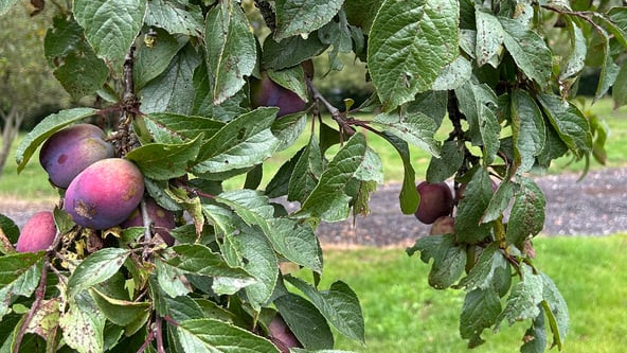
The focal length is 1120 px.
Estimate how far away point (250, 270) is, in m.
0.61
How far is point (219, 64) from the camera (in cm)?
62.0
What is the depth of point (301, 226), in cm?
63.7
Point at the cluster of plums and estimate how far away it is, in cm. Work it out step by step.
Position in the image: (91, 188)
Endpoints: (42, 166), (174, 215)
Size in the image = sqrt((174 - 42)^2 + (215 - 166)^2) = 141 px
Physical size ≈ 7.7 cm
Distance = focal length * physical size / size in the image = 1120 * 7.7 / 141 = 61.2 cm
